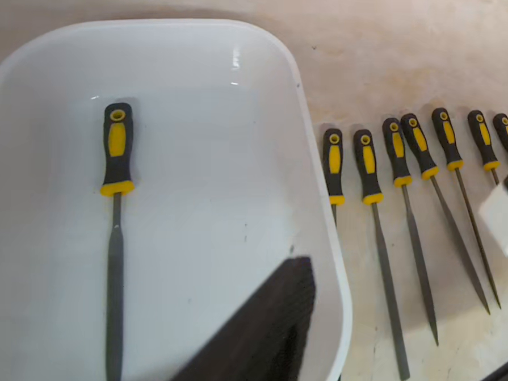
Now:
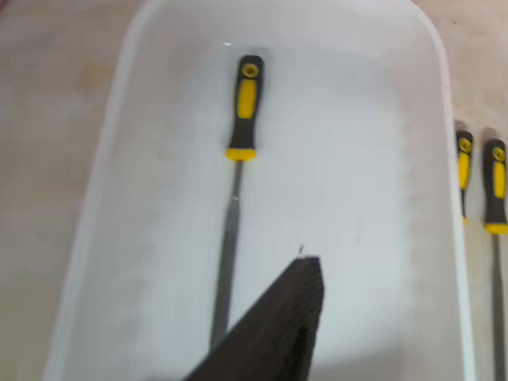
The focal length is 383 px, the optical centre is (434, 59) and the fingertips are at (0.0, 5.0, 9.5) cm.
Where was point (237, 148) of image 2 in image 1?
[113, 183]
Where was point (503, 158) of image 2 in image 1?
[369, 142]
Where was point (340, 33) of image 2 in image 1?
[203, 70]
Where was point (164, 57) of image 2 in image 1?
[25, 115]
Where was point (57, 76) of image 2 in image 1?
out of view
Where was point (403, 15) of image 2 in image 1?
[255, 40]
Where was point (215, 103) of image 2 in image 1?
[85, 152]
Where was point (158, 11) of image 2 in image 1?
[11, 73]
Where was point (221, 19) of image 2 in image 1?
[79, 75]
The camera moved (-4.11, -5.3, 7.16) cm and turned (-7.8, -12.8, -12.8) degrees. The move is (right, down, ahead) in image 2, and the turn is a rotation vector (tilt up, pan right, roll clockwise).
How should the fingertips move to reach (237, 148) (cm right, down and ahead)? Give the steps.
In image 1: (113, 183)
Lens distortion: small
Corrected for the turn = (113, 183) rotated by (7.8, 12.8, 12.8) degrees = (231, 62)
Disparity in y = 62 − 148 = -86 px
Pixels from centre = 62 − 59 = 3 px
Depth = (focal length × move down − pixels from centre × move ahead) / disparity = (383 × (-5.3) − 3 × 7.16) / (-86) = (-2029.9 − 21.48) / (-86) = -2051.38 / (-86) = 23.9 cm
Right of the camera ≈ -12.4 cm
Down from the camera ≈ 5.2 cm
Offset = (right, down, depth) − fingertips = (-12.4, 5.2, 23.9) − (0.0, 5.0, 9.5) = (-12.4, 0.2, 14.4) cm
Between the fingers? no
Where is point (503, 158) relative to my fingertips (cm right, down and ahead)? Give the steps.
In image 1: (369, 142)
Lens distortion: small
Corrected for the turn = (369, 142) rotated by (7.8, 12.8, 12.8) degrees = (445, 82)
Disparity in y = 82 − 158 = -76 px
Pixels from centre = 82 − 59 = 23 px
Depth = (focal length × move down − pixels from centre × move ahead) / disparity = (383 × (-5.3) − 23 × 7.16) / (-76) = (-2029.9 − 164.68) / (-76) = -2194.58 / (-76) = 28.9 cm
Right of the camera ≈ 5.1 cm
Down from the camera ≈ 7.0 cm
Offset = (right, down, depth) − fingertips = (5.1, 7.0, 28.9) − (0.0, 5.0, 9.5) = (5.1, 2.0, 19.4) cm
Between the fingers? no
